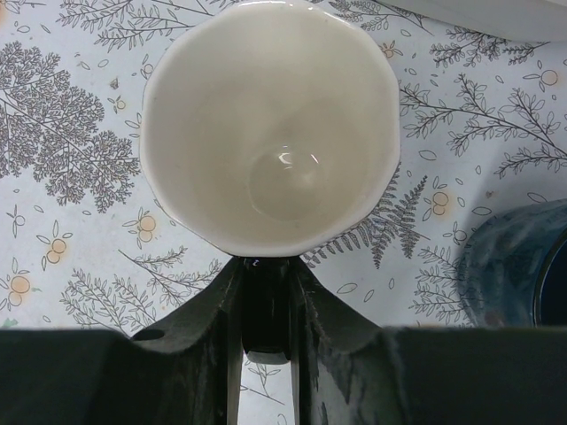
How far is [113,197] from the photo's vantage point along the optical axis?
0.238 metres

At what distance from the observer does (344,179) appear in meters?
0.149

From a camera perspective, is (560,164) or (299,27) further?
(560,164)

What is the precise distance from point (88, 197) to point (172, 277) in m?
0.075

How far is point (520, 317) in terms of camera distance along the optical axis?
15.2cm

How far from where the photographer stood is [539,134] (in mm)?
227

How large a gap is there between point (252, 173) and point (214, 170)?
0.025 m

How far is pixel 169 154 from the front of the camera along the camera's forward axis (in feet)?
0.414

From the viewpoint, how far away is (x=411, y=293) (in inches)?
9.00

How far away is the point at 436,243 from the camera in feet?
0.750

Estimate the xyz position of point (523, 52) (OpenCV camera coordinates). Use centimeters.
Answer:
(14.0, -9.4, 22.9)

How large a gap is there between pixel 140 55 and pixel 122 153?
0.208ft

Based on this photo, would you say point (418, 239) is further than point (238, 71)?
Yes

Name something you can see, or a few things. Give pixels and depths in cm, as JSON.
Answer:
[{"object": "mug", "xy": [270, 124], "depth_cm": 15.8}]

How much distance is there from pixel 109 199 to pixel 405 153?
18.4 cm

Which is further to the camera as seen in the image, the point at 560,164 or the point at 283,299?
the point at 560,164

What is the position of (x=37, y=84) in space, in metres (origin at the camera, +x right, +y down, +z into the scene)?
(-0.160, -0.083, 0.242)

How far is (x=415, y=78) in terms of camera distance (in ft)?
0.758
